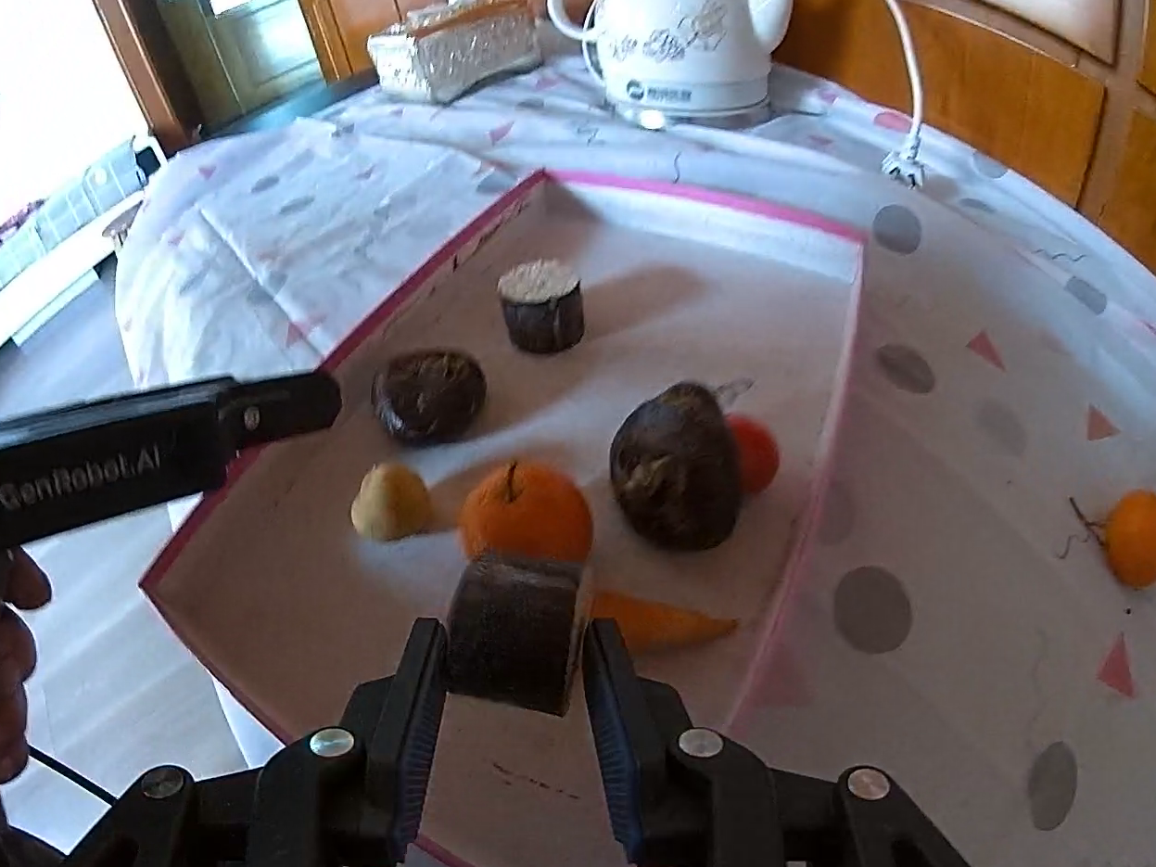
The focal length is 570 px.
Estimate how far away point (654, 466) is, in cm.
15.4
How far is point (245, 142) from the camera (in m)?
0.562
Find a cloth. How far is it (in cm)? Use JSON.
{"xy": [990, 411], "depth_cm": 18.5}
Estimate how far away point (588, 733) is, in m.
0.147
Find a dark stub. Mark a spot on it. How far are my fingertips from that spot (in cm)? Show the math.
Where the fingertips would meet: pixel (515, 640), depth ≈ 12.9 cm
Dark stub: pixel (517, 633), depth ≈ 10.7 cm
Forward = object depth − fingertip depth = 10.7 − 12.9 = -2.2 cm
Right of the fingertips ≈ 0.0 cm
Down from the fingertips ≈ -0.8 cm
Total distance = √(forward² + right² + down²) = √((-2.2)² + 0.0² + (-0.8)²) = 2.3 cm
